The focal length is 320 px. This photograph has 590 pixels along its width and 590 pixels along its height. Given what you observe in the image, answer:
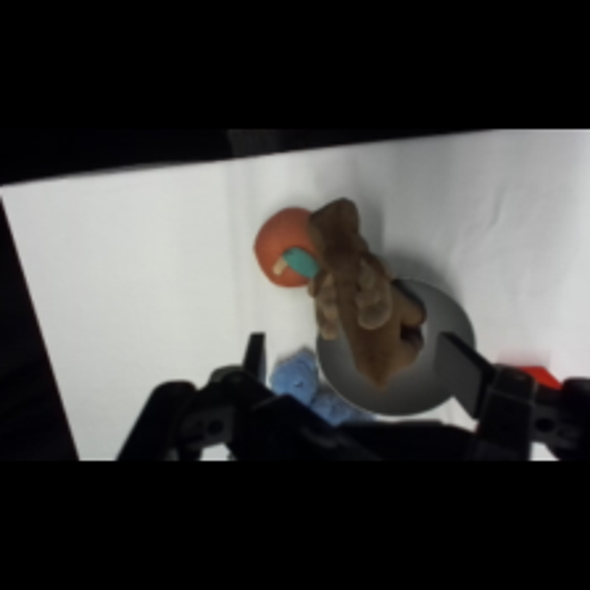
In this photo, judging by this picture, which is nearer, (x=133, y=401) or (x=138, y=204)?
(x=138, y=204)

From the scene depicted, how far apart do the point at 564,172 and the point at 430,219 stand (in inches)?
5.41

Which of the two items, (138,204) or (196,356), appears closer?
(138,204)

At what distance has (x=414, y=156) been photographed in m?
0.36

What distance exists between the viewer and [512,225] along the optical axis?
35.9 cm

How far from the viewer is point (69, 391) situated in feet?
1.87

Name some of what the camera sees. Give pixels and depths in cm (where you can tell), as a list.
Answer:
- red-orange ball [280,241]: 35.5 cm
- grey bowl [449,317]: 36.5 cm
- deer [359,296]

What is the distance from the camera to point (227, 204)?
0.42 metres

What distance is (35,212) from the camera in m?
0.49

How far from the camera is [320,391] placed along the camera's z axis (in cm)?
44.4

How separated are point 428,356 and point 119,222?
465 millimetres

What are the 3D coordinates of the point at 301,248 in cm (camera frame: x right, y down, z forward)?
(0.6, -5.5, 35.1)

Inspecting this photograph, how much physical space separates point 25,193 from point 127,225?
0.582 feet

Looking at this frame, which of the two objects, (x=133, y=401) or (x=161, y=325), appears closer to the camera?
(x=161, y=325)

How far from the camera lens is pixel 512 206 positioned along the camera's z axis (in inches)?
13.97

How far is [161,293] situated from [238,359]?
152mm

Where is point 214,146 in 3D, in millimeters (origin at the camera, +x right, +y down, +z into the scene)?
(-292, -549, 1141)

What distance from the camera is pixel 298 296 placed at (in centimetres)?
43.5
